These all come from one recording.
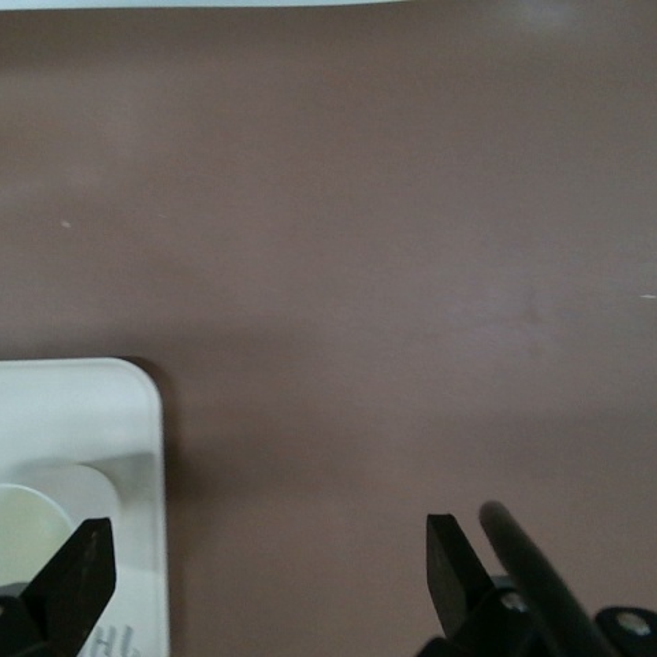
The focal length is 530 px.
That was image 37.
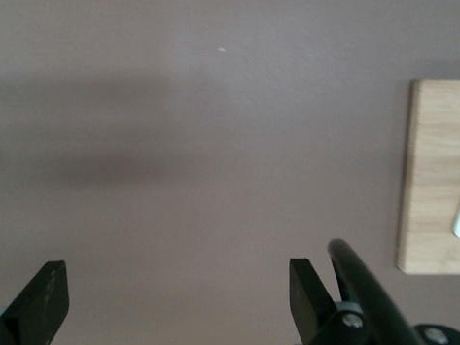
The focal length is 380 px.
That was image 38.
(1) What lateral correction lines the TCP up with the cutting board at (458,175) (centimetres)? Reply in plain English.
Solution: For the cutting board at (458,175): 31.7 cm to the right.
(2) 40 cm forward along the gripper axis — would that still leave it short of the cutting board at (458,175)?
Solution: Nope.
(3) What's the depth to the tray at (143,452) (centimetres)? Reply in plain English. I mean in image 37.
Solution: 34.1 cm, roughly.
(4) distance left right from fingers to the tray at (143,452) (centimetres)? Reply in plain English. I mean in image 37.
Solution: Maybe 9.2 cm to the left.
